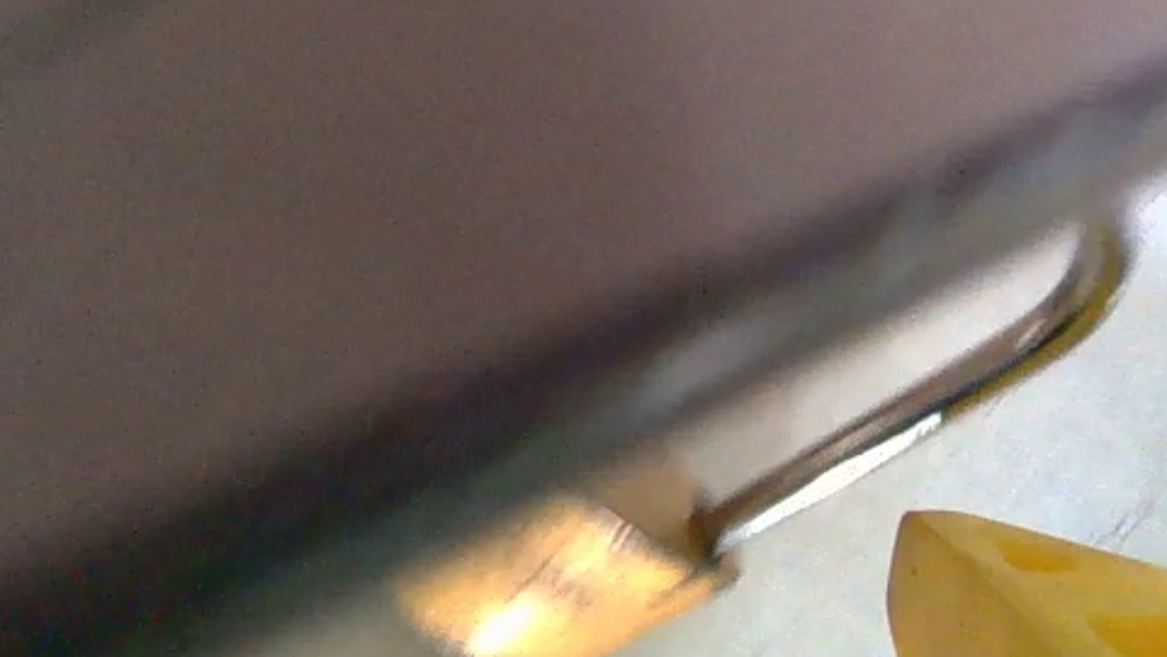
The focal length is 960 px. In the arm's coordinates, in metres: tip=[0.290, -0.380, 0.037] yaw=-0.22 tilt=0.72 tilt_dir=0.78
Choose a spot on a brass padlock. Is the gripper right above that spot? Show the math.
Brass padlock: at (606, 560)
Spot straight below the gripper: (565, 566)
Offset right in the image ~ -0.001 m
Offset up in the image ~ 0.002 m
Image right, in the arm's axes = (cos(yaw), sin(yaw)) = (cos(-0.22), sin(-0.22)) = (0.976, -0.218)
Image up, in the arm's axes = (-sin(yaw), cos(yaw)) = (0.218, 0.976)
Move = offset right * image right + offset up * image up = -0.001 * (0.976, -0.218) + 0.002 * (0.218, 0.976) = (-0.001, 0.002) m
New position = tip + move = (0.290, -0.380) + (-0.001, 0.002) = (0.289, -0.378) m
Length of the move = sqrt((-0.001)**2 + 0.002**2) = 0.002 m
Lined up (within 0.02 m)? 0.002 < 0.02, so yes
